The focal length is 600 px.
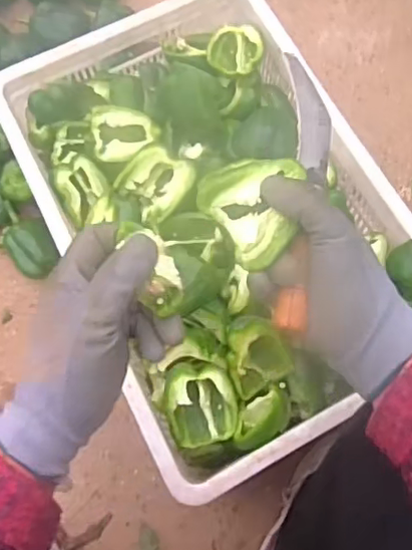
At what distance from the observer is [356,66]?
0.996 m

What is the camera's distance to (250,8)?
2.419 feet

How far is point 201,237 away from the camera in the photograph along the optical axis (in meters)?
0.758

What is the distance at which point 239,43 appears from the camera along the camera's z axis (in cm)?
73.4

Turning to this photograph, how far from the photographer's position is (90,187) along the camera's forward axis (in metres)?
0.693

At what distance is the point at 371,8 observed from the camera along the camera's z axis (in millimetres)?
1037

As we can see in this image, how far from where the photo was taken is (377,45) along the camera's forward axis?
1005 mm

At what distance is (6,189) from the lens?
0.858m

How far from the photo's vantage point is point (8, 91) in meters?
0.705
